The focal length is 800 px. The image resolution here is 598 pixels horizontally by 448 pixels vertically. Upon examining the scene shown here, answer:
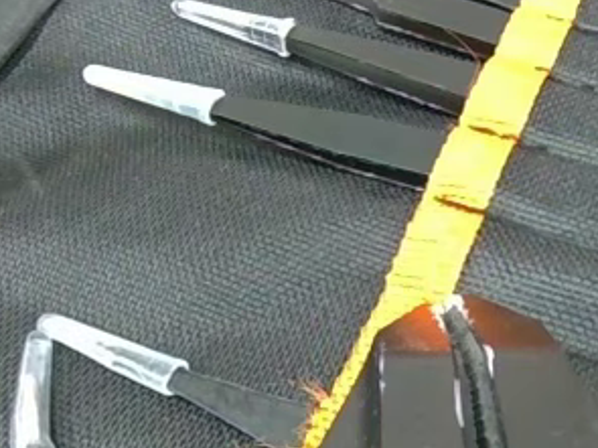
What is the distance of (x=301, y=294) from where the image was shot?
11.5 centimetres

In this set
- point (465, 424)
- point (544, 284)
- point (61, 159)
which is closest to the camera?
point (465, 424)

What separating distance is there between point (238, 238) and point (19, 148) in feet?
0.15

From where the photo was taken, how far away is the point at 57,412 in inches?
4.28

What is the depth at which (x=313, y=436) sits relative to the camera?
99mm

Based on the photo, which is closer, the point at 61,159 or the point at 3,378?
the point at 3,378

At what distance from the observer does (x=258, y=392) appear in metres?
0.11

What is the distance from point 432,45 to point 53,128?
0.226ft

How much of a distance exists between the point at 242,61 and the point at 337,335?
61mm

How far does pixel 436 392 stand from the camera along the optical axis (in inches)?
2.71

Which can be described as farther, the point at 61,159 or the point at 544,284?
the point at 61,159

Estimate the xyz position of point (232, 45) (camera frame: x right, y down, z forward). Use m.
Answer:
(-0.012, -0.033, 0.151)

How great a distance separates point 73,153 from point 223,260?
3.9 centimetres

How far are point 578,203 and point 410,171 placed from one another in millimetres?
25

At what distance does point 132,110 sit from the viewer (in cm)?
14.5

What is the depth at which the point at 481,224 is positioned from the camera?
0.11 meters

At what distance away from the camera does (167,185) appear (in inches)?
5.20

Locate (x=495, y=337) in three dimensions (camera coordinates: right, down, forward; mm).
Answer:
(20, 12, 79)

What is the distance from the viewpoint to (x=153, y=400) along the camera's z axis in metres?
0.11

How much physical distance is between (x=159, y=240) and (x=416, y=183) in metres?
0.04

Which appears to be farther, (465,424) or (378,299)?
(378,299)

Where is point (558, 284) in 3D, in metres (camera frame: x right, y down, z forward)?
(0.035, 0.008, 0.106)

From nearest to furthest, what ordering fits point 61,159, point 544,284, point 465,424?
point 465,424, point 544,284, point 61,159
